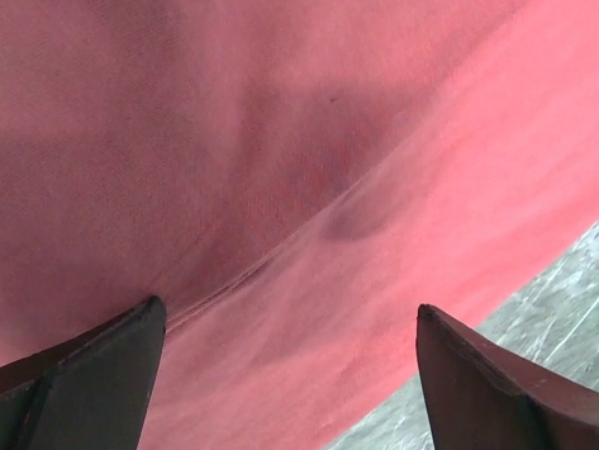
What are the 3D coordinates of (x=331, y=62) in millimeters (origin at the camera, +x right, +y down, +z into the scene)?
(8, -43, 134)

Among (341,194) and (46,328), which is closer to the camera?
(46,328)

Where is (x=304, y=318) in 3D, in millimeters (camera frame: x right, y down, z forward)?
(2, 35, 186)

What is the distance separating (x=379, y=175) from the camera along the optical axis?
0.16m

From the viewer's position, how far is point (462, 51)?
15.6cm

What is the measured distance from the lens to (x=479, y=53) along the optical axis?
16.0 centimetres

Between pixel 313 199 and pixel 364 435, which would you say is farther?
pixel 364 435

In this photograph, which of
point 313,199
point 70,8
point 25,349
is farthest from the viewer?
point 313,199

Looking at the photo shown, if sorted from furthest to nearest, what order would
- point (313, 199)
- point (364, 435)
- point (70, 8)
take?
point (364, 435), point (313, 199), point (70, 8)

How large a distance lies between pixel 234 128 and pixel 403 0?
2.27 inches

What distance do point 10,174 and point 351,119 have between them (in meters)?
0.09

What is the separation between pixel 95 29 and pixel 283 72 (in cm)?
4.5

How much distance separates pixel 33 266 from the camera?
4.70 inches

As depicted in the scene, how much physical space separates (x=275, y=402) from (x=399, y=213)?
0.307 ft

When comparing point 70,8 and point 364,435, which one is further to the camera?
point 364,435

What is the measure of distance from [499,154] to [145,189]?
13.3cm

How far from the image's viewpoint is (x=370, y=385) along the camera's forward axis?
23.5 centimetres

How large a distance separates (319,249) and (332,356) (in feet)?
0.20

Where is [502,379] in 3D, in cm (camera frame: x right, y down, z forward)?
(3.6, 2.7, 8.6)

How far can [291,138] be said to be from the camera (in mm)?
140

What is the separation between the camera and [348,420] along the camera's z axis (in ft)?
0.79

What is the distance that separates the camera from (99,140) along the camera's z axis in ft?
0.37

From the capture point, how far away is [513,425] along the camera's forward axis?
0.08 m
